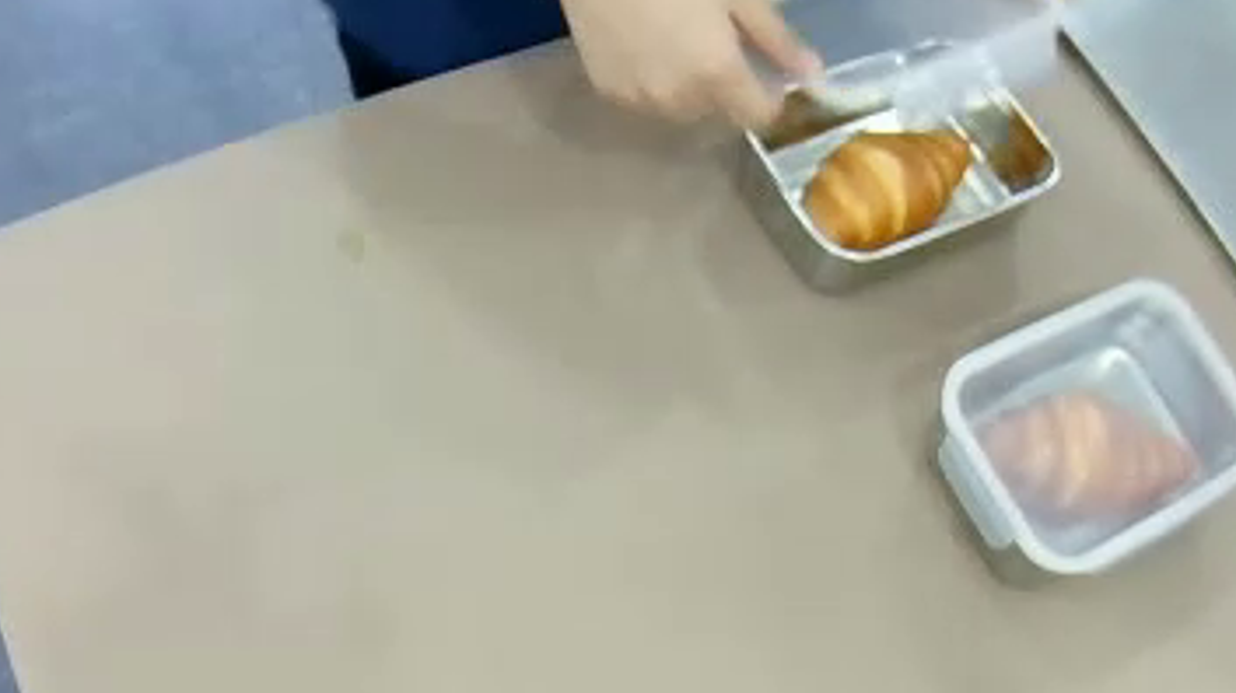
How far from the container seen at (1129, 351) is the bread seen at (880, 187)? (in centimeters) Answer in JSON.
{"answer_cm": 18.7}
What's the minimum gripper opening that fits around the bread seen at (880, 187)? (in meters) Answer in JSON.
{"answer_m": 0.069}
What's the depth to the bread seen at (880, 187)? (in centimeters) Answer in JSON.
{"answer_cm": 71.6}
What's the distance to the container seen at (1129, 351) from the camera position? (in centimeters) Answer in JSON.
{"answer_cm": 71.4}
